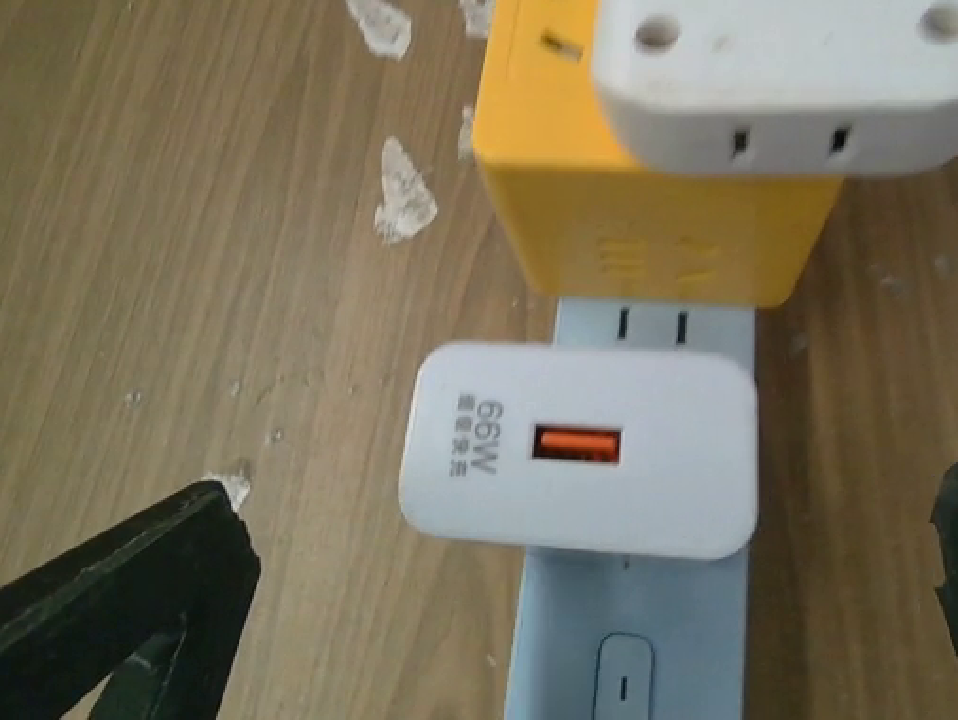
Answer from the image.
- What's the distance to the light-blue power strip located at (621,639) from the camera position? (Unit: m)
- approximately 0.133 m
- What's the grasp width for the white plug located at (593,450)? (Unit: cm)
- approximately 2.7 cm
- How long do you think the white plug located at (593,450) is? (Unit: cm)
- approximately 4.9 cm
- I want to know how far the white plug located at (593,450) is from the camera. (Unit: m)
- approximately 0.104 m
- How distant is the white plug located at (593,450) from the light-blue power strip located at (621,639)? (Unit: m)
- approximately 0.051 m
